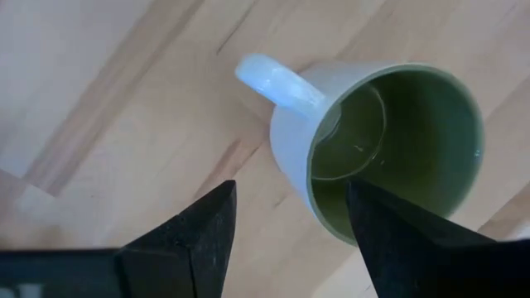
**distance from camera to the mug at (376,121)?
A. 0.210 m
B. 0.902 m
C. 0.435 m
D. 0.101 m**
A. 0.210 m

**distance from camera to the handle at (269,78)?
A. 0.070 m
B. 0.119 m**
B. 0.119 m

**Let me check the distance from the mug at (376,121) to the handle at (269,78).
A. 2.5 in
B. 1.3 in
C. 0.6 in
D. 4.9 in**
D. 4.9 in

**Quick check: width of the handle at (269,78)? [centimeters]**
1.6 cm

